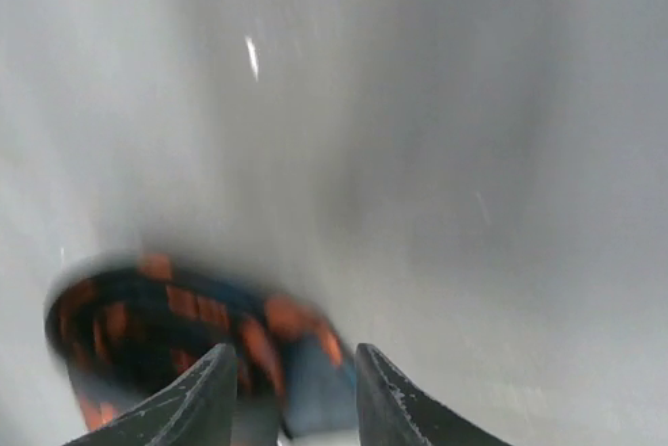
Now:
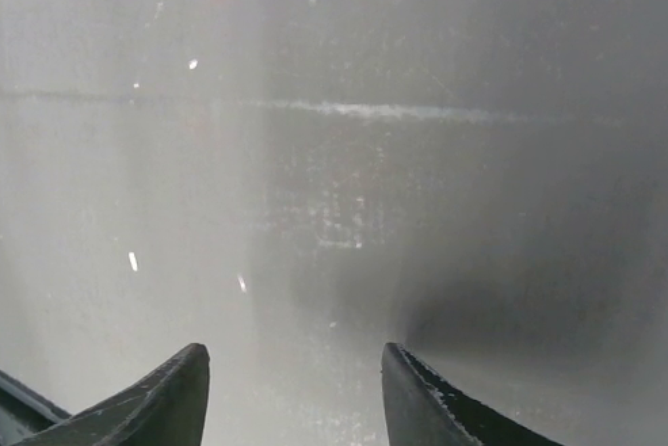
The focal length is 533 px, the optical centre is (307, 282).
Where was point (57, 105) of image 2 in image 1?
hidden
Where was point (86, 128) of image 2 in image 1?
hidden
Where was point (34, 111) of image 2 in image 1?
hidden
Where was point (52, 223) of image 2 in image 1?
hidden
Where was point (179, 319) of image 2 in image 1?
out of view
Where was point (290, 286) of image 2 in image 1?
out of view
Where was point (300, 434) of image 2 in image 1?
out of view
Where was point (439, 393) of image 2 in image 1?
on the gripper
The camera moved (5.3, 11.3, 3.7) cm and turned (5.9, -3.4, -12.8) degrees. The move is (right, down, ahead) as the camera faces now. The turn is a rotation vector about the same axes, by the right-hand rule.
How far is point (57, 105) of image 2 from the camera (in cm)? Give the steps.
Same point in image 1: hidden, so can't triangulate
Depth ≈ 21.4 cm
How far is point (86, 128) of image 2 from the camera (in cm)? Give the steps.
Same point in image 1: hidden, so can't triangulate
Depth ≈ 20.9 cm
